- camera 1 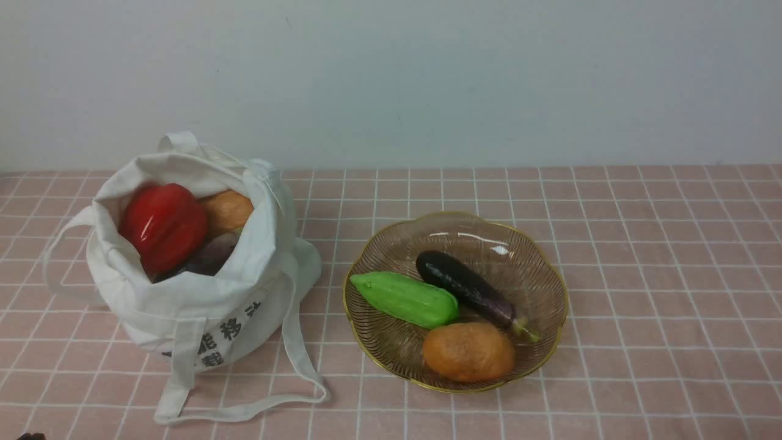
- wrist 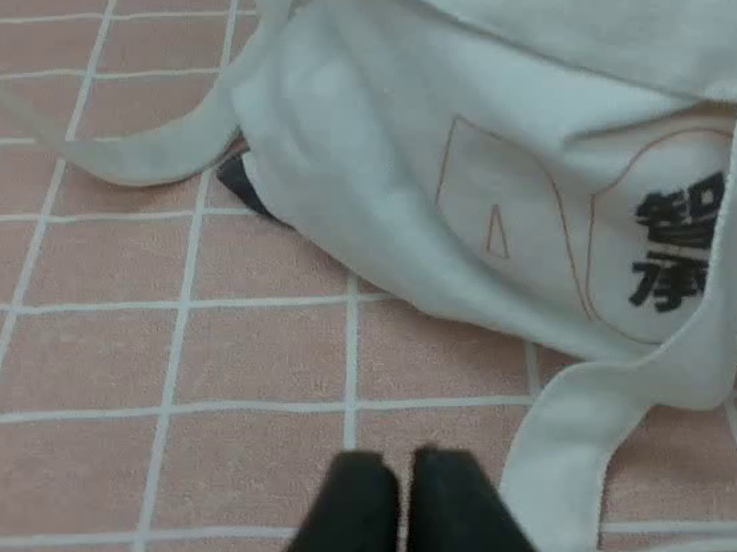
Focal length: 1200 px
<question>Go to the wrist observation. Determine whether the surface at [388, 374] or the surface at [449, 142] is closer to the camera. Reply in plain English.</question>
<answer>Should be the surface at [449, 142].</answer>
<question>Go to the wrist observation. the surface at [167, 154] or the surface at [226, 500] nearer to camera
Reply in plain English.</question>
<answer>The surface at [226, 500] is nearer the lens.</answer>
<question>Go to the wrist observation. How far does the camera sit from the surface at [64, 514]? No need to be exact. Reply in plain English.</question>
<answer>Approximately 289 millimetres.</answer>
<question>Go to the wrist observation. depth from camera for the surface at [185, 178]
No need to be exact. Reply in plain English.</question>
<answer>Somewhere near 378 millimetres.</answer>
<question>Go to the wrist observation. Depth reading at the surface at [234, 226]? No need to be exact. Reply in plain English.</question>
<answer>The depth is 361 millimetres.</answer>
